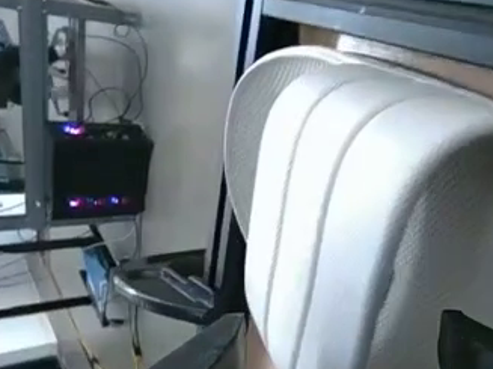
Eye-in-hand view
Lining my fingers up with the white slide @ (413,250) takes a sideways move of 1.2 cm right.
